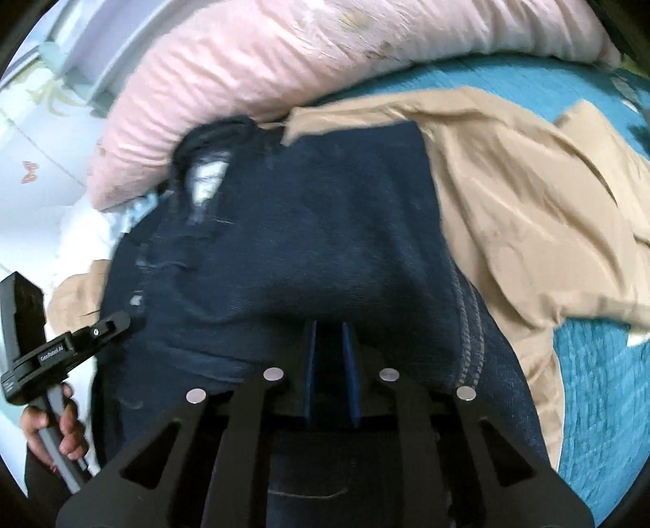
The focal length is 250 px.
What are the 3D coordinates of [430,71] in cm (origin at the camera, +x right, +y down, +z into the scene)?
(14.1, -25.6, 23.5)

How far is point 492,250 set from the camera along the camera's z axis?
0.121m

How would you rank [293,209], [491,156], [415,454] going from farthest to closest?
[293,209], [491,156], [415,454]

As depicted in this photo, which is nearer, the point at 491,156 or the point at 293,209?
the point at 491,156

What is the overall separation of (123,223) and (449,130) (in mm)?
626

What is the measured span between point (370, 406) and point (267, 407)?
0.032m

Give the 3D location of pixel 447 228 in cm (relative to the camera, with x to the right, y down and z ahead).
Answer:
(7.7, -2.2, 14.3)

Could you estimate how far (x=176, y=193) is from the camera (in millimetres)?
270

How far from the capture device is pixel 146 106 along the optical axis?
248 mm

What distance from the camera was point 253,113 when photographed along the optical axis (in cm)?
26.4

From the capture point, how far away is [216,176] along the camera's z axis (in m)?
0.257

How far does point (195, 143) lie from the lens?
26.3 cm

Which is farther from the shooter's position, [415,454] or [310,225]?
[310,225]

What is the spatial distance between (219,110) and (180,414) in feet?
1.073

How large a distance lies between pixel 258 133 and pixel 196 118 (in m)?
0.104

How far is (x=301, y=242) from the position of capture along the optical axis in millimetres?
178

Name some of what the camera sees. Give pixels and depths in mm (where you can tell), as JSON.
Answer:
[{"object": "bed", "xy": [589, 366]}, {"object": "quilt", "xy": [252, 72], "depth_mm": 222}, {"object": "jeans", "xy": [325, 227], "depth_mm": 176}, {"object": "jacket", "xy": [528, 210], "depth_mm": 114}]

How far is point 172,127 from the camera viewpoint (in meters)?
0.266
